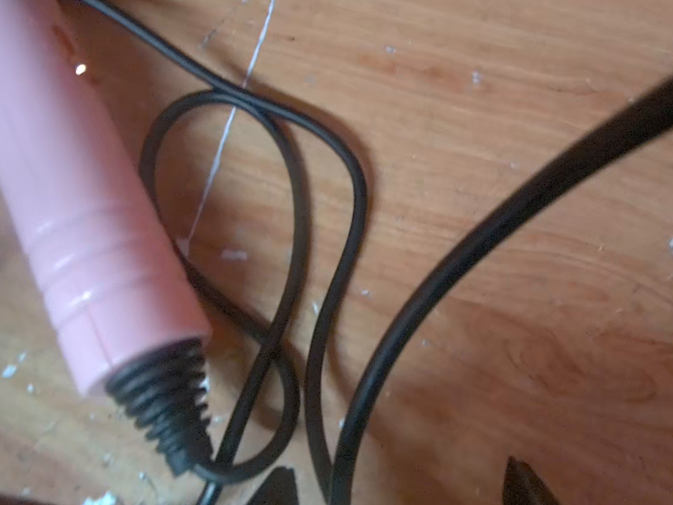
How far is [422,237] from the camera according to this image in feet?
0.452

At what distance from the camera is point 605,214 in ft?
0.406

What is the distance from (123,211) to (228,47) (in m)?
0.089

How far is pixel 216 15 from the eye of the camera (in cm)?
18.7

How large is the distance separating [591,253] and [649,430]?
0.053 metres

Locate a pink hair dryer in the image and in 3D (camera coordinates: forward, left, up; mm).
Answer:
(54, 177), at (128, 77, 19)

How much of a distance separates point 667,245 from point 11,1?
225 millimetres

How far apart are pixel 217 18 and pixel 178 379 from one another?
14.6cm

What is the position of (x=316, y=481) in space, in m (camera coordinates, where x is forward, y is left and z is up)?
(0.125, 0.005, -0.066)

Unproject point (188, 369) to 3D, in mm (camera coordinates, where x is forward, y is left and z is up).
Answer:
(120, 40, -31)

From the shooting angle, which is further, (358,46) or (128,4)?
(128,4)

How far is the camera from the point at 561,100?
13.9 centimetres

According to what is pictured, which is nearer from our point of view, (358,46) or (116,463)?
(116,463)

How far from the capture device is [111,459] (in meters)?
0.144

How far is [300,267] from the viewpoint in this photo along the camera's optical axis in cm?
14.3

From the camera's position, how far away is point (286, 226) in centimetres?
15.2

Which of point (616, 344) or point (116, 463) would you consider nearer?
point (616, 344)

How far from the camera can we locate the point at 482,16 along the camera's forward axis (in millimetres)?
156
